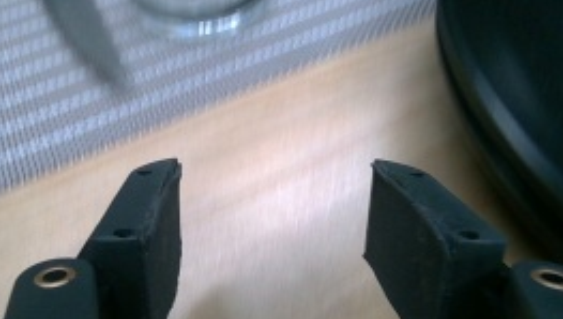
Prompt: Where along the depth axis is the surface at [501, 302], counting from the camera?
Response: The estimated depth of the surface at [501, 302] from the camera is 6.9 cm.

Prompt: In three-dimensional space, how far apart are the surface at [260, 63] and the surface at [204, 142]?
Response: The distance of the surface at [260, 63] from the surface at [204, 142] is about 3.9 cm.

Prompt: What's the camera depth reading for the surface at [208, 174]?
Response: The depth of the surface at [208, 174] is 13.9 cm.

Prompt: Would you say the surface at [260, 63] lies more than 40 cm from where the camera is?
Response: nope

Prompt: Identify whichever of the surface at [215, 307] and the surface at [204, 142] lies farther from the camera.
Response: Seen from the camera, of the surface at [215, 307] and the surface at [204, 142] the further one is the surface at [204, 142].

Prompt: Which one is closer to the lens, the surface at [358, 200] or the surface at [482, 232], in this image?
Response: Between the surface at [358, 200] and the surface at [482, 232], the one that comes first in depth is the surface at [482, 232].

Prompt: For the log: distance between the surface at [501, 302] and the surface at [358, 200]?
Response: The 3D distance between the surface at [501, 302] and the surface at [358, 200] comes to 6.7 cm.

